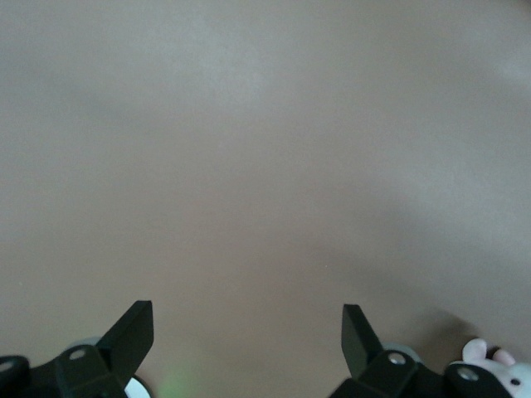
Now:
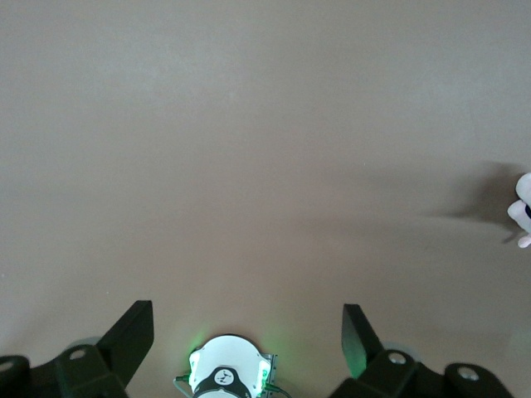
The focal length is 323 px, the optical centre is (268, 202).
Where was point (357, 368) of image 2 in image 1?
on the gripper
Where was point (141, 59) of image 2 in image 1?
[141, 70]
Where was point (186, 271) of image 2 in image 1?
[107, 292]
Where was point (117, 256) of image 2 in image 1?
[43, 249]
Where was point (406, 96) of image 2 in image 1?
[391, 218]
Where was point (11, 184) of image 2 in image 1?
out of view
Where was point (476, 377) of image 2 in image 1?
on the gripper
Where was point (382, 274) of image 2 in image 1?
[300, 375]
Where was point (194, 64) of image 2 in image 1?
[193, 98]
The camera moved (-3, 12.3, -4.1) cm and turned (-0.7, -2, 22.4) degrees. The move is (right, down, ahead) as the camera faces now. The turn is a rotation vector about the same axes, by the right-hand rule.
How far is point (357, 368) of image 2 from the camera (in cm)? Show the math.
In image 1: it moves with the camera, so can't triangulate
Depth by eye ≈ 12.3 cm
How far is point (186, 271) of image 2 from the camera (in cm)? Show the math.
In image 1: (107, 292)
Lens distortion: small
Without the rotation = (107, 292) rotated by (0.7, 2, -22.4) degrees = (166, 338)
Shift in y = 338 − 271 = 67 px
Pixels from centre = 338 − 202 = 136 px
Depth = (focal length × move down − pixels from centre × move ahead) ÷ shift = (323 × 12.3 − 136 × (-4.1)) ÷ 67 = (3972.9 − (-557.6)) ÷ 67 = 4530.5 ÷ 67 = 67.6 cm
